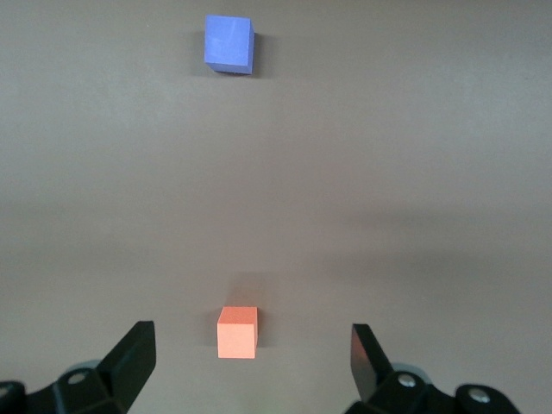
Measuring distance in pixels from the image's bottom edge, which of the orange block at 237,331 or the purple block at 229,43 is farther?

the purple block

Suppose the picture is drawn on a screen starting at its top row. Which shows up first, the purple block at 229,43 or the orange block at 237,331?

the purple block

